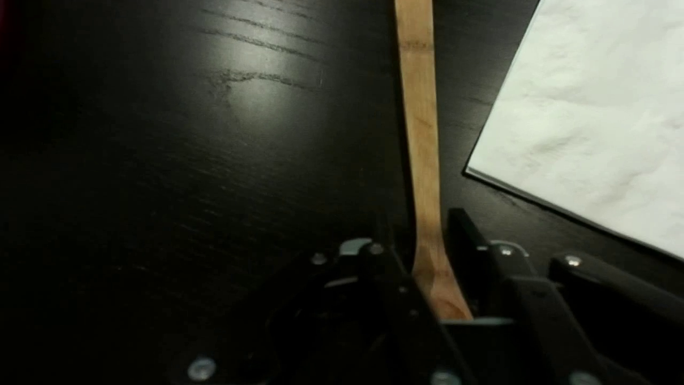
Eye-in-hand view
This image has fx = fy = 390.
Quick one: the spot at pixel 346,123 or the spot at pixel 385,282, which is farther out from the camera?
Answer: the spot at pixel 346,123
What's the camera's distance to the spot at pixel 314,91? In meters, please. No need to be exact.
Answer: 0.22 metres
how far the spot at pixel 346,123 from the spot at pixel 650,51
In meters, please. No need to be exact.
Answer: 0.17 metres
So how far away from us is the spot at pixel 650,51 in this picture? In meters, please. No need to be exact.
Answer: 0.21 metres
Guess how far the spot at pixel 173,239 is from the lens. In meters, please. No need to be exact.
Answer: 0.21 metres
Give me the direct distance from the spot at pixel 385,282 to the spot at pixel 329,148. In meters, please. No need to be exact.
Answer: 0.12 metres
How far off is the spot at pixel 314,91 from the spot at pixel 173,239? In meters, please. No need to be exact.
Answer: 0.11 metres
